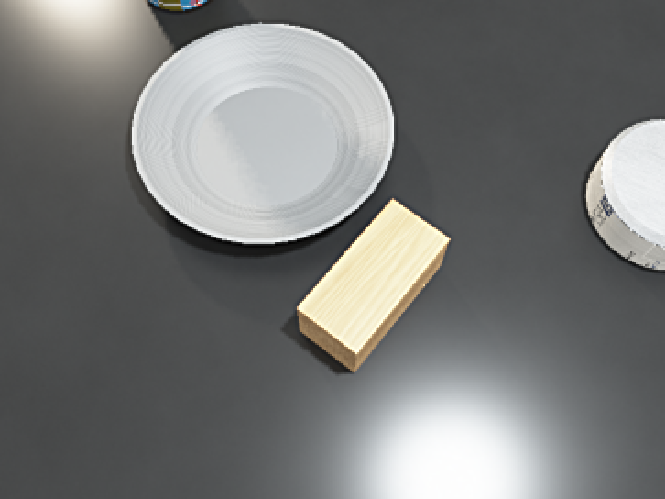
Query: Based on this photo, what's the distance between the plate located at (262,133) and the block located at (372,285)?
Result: 13.4 centimetres
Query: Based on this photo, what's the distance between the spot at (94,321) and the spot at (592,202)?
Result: 28.9 centimetres
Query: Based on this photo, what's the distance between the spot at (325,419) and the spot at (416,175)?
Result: 15.7 centimetres
